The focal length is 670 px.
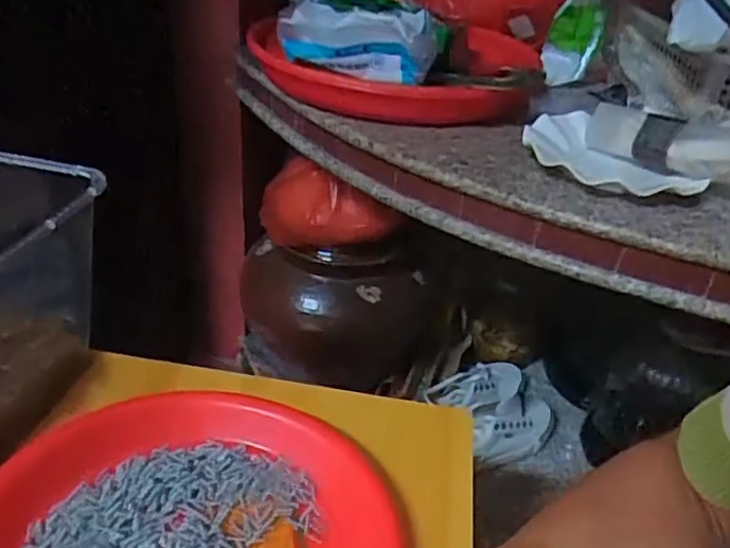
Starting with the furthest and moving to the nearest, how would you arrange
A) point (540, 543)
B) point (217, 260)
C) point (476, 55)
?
point (217, 260), point (476, 55), point (540, 543)

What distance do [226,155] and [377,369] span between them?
0.44m

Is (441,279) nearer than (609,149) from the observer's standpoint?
No

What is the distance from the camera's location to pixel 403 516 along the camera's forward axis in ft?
1.26

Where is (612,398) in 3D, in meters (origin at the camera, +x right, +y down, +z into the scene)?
(0.366, 0.183, 0.972)

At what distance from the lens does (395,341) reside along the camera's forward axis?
111.5 cm

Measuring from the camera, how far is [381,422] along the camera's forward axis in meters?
0.50

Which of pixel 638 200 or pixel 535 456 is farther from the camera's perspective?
pixel 535 456

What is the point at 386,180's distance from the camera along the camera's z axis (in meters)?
0.68

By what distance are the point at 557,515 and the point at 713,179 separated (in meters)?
0.42

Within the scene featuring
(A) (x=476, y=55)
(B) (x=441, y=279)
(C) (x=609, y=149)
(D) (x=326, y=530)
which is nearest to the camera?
(D) (x=326, y=530)

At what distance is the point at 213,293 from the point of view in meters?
1.20

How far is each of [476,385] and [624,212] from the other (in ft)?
1.69

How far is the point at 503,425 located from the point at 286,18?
2.129 ft

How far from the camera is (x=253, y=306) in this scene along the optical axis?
103.7 centimetres

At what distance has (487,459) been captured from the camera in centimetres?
98.5

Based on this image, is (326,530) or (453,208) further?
(453,208)

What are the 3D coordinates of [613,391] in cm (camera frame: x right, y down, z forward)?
(36.5, 17.2, 96.5)

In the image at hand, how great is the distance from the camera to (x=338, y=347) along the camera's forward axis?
1.08 m

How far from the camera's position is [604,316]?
3.679 ft

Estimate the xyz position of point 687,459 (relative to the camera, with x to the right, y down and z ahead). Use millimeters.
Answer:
(165, 95, 336)

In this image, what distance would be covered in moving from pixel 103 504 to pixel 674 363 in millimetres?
746

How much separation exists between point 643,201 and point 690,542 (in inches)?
13.93
